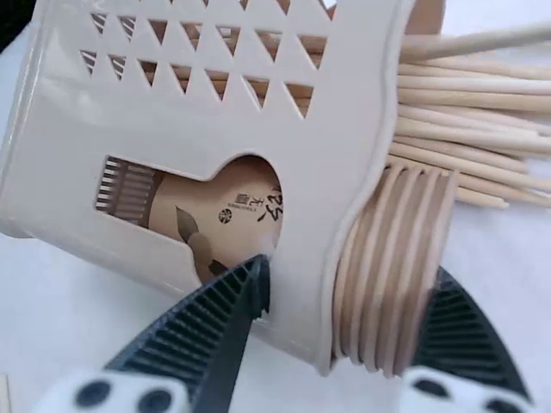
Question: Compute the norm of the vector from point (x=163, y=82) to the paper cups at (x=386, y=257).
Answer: 10.6 centimetres

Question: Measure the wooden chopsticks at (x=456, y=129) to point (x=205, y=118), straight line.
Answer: 10.2 centimetres

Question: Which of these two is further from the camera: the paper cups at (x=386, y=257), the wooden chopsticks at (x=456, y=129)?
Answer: The wooden chopsticks

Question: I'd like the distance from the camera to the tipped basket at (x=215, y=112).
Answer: 14.4 centimetres

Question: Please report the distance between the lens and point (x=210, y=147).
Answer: 14.4 centimetres

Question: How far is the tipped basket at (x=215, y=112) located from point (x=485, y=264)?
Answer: 12.7 centimetres

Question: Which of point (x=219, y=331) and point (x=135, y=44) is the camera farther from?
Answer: Point (x=135, y=44)

